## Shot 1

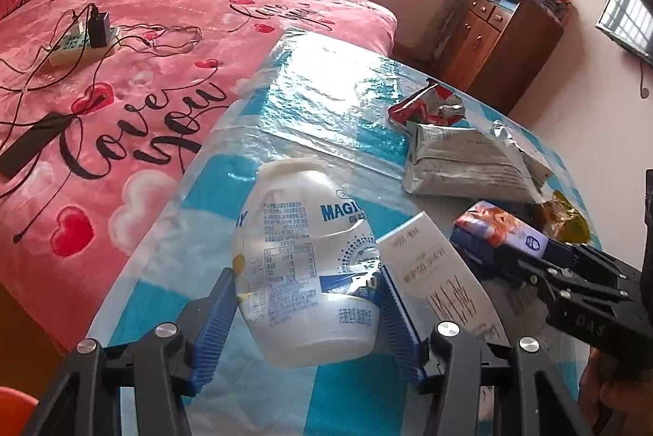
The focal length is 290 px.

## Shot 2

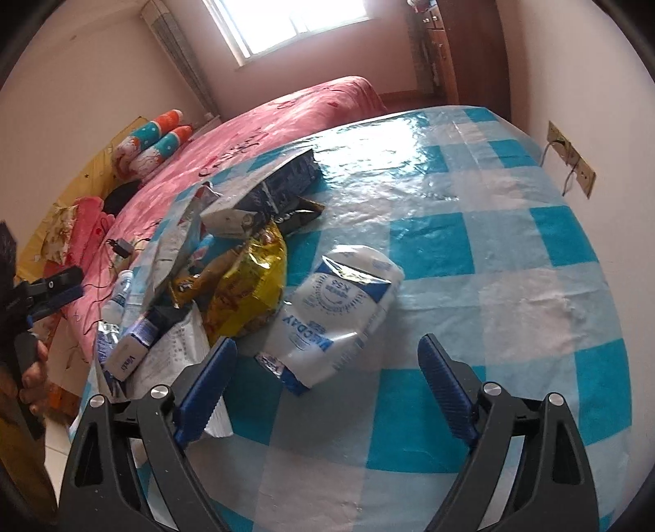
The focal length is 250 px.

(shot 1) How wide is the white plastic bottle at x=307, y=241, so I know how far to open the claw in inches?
2.3 inches
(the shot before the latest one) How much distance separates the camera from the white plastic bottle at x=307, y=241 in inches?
4.3 inches
